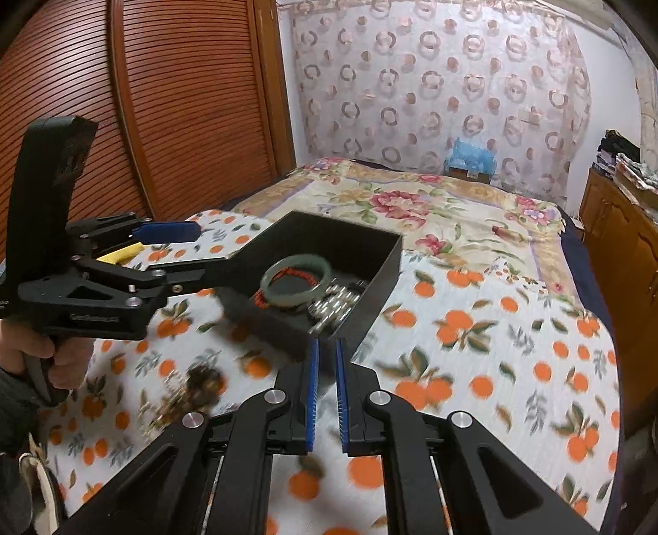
> Work out how far point x=391, y=337 is from point x=204, y=394.
(A) 166 millimeters
(B) 265 millimeters
A
> How far is point x=204, y=394 from where the picture was taken?
(A) 385 millimeters
(B) 182 millimeters
(C) 812 millimeters
B
> Depth estimate for point x=352, y=227, please.
(A) 167 millimeters
(B) 254 millimeters
B
> Estimate depth: point x=147, y=401.
(A) 121 millimeters
(B) 173 millimeters
B
> Estimate depth: point x=391, y=337.
(A) 215 millimeters
(B) 535 millimeters
(C) 845 millimeters
(D) 339 millimeters
A
> Can you measure point x=276, y=404 to point x=337, y=63?
(A) 2250 millimeters
(B) 3613 millimeters
A
> Say which is more distant from the camera: point x=276, y=404 or point x=349, y=97.
(A) point x=276, y=404
(B) point x=349, y=97
B
> i need the depth for point x=337, y=63
(A) 15253 millimeters
(B) 3404 millimeters
(C) 7206 millimeters
(D) 1608 millimeters
D
